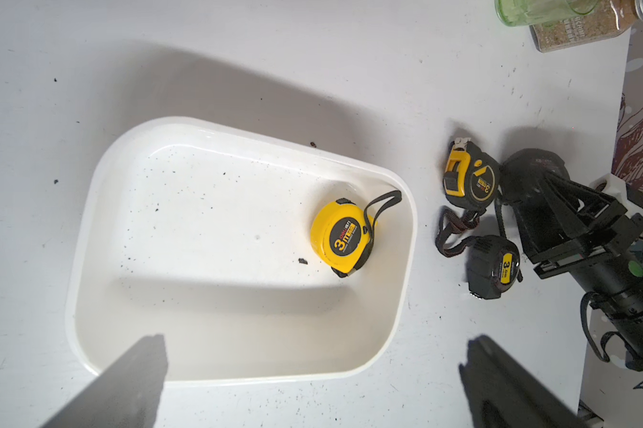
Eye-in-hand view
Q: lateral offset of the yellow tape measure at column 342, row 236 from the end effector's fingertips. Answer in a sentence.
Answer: Seen from the wrist camera, the yellow tape measure at column 342, row 236 is offset from the fingertips by 2.4 centimetres right.
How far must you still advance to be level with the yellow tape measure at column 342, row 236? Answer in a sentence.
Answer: The yellow tape measure at column 342, row 236 lies ahead of the gripper tips, along the gripper axis, by 17.5 centimetres.
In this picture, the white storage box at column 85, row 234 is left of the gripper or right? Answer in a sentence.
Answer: To bring the tool in line with the white storage box at column 85, row 234, nudge it left.
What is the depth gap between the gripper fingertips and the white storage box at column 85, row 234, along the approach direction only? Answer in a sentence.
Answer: Along the gripper's pointing direction, the white storage box at column 85, row 234 lies ahead of the fingertips by 8.8 centimetres.
